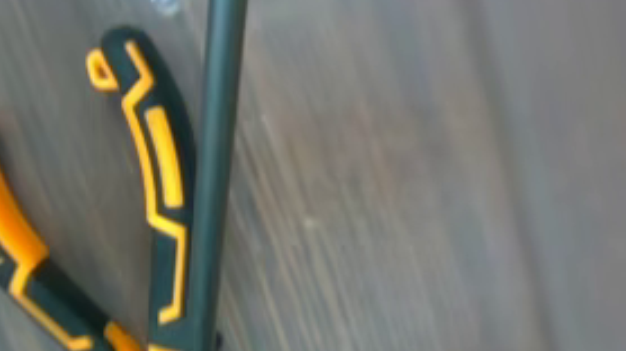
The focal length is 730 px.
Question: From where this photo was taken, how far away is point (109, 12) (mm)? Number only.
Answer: 214

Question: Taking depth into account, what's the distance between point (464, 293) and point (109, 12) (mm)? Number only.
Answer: 139

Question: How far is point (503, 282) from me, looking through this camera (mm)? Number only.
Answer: 236

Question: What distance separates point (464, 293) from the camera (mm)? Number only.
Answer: 235

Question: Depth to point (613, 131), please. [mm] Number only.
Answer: 235

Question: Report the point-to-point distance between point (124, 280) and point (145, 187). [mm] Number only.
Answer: 30

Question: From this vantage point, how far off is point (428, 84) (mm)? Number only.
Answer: 227

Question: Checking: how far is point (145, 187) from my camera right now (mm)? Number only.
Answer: 220

